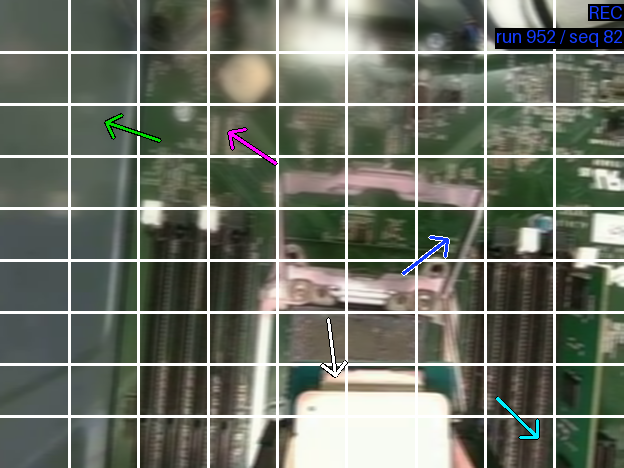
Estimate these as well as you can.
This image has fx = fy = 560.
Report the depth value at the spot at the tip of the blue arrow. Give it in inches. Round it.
8 inches.
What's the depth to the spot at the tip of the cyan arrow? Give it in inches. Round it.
8 inches.
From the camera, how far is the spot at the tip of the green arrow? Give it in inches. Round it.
8 inches.
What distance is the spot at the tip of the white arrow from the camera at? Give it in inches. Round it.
6 inches.
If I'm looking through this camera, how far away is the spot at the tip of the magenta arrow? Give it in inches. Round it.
9 inches.
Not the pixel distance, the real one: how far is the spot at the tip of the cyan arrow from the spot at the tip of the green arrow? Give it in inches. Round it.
8 inches.
